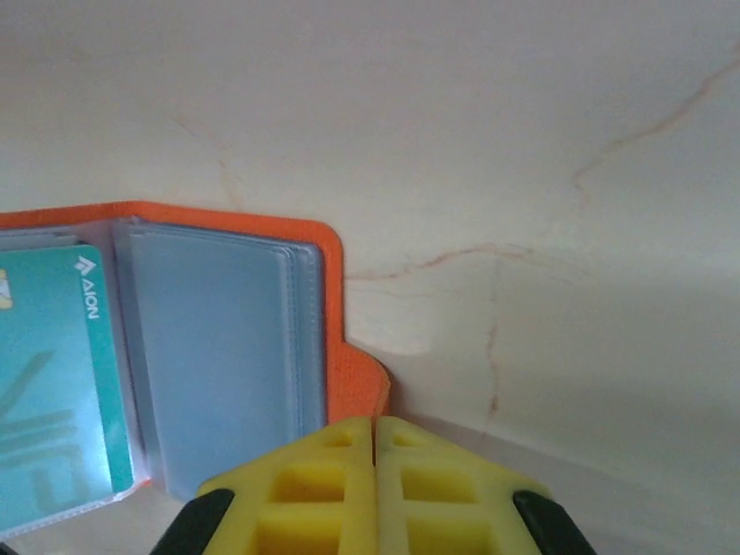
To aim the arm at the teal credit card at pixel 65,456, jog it 91 mm to the left and 35 mm down.
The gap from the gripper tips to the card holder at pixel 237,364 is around 51 mm.
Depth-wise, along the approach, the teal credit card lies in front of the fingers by 25 mm.
